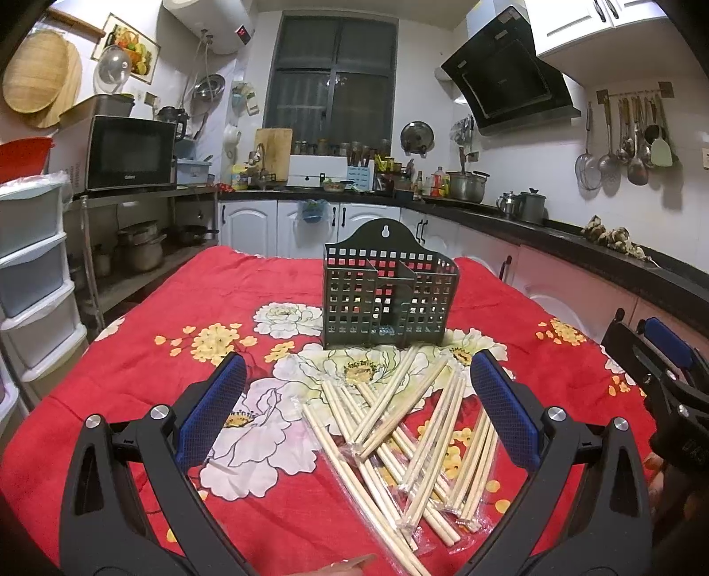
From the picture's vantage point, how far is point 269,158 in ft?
6.684

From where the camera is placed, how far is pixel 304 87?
2.047 metres

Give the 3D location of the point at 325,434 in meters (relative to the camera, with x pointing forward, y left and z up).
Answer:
(0.208, 0.025, -0.131)

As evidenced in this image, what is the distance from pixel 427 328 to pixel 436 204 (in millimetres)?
1143

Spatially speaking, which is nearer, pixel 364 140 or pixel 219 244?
pixel 219 244

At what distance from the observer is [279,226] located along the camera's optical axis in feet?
5.705

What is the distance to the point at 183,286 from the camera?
466mm

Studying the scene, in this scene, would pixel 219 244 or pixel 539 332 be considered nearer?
pixel 539 332

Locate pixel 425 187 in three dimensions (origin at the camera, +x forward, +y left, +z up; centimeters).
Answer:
(213.4, -59.6, 78.8)

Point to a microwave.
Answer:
[130,152]

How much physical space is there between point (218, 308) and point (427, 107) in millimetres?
2445

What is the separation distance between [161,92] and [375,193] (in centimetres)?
179.8

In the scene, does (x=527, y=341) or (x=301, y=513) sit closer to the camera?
(x=301, y=513)

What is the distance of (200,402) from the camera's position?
0.236 ft

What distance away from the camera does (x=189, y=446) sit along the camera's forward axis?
58 millimetres

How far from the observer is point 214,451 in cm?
16.8

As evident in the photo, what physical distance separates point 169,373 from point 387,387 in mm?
245

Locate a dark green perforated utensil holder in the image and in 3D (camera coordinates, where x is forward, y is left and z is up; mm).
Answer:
(389, 293), at (365, -47, -16)

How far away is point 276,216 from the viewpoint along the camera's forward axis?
171.6 centimetres
